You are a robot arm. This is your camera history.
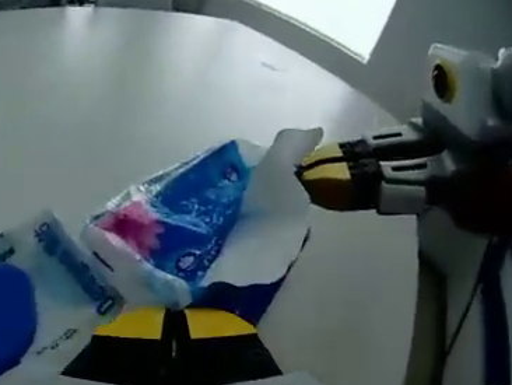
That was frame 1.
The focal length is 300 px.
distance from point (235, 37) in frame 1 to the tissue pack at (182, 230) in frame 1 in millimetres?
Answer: 1144 millimeters
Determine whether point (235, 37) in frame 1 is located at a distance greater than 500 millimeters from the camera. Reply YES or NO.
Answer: YES
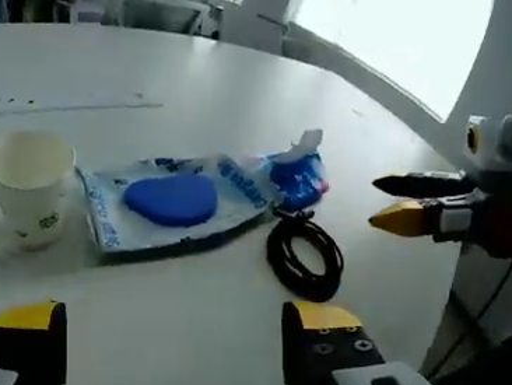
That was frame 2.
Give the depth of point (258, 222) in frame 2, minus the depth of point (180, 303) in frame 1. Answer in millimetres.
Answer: 258 millimeters
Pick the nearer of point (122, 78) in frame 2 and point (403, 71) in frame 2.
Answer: point (122, 78) in frame 2
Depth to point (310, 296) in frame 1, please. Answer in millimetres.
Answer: 304 millimeters
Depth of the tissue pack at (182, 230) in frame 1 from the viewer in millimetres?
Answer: 130 millimeters
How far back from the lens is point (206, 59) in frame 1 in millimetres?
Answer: 708 millimeters
